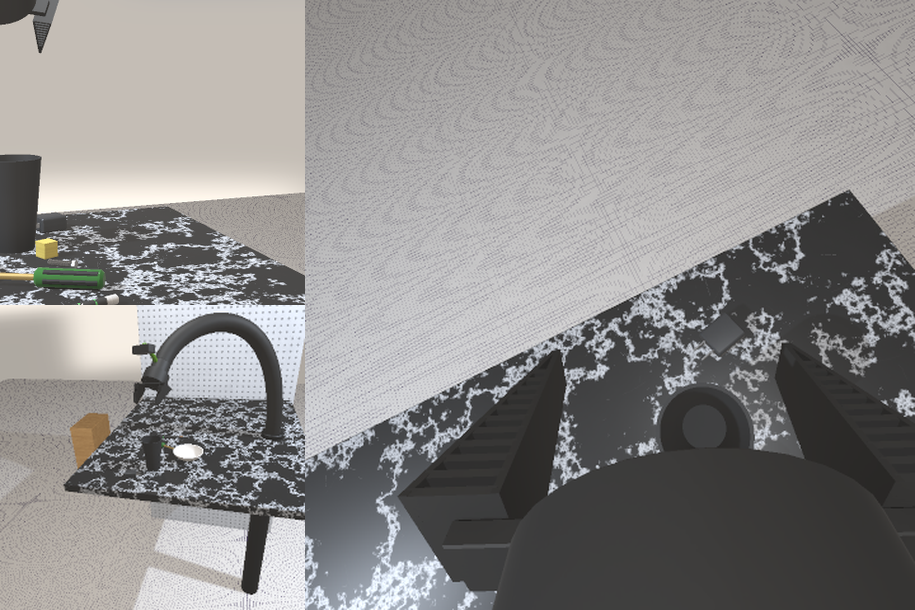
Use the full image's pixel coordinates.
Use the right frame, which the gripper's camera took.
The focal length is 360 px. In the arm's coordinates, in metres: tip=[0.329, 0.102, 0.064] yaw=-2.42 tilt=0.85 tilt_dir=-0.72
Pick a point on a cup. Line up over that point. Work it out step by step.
Cup: pixel (704, 419)
Where the gripper would land, going straight down: (687, 387)
Gap right in the picture ~ 0.011 m
Gap up in the picture ~ -0.024 m
Picture right, in the arm's axes = (cos(yaw), sin(yaw)) = (cos(-2.42), sin(-2.42)) = (-0.751, -0.661)
Picture up, in the arm's axes = (-sin(yaw), cos(yaw)) = (0.661, -0.751)
Move = gap right * picture right + gap up * picture up = 0.011 * (-0.751, -0.661) + (-0.024) * (0.661, -0.751) = (-0.024, 0.011) m
New position = tip + move = (0.329, 0.102) + (-0.024, 0.011) = (0.305, 0.113) m
Distance to move = sqrt((-0.024)**2 + 0.011**2) = 0.026 m
Lined up before the move (within 0.02 m)? 0.026 >= 0.02, so no
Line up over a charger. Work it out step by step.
Charger: pixel (721, 334)
Where the gripper would land, going straight down: (687, 387)
Gap right in the picture ~ 0.035 m
Gap up in the picture ~ 0.057 m
Picture right, in the arm's axes = (cos(yaw), sin(yaw)) = (cos(-2.42), sin(-2.42)) = (-0.751, -0.661)
Picture up, in the arm's axes = (-sin(yaw), cos(yaw)) = (0.661, -0.751)
Move = gap right * picture right + gap up * picture up = 0.035 * (-0.751, -0.661) + 0.057 * (0.661, -0.751) = (0.011, -0.066) m
New position = tip + move = (0.329, 0.102) + (0.011, -0.066) = (0.340, 0.036) m
Distance to move = sqrt(0.011**2 + (-0.066)**2) = 0.067 m
Lined up before the move (within 0.02 m)? 0.067 >= 0.02, so no
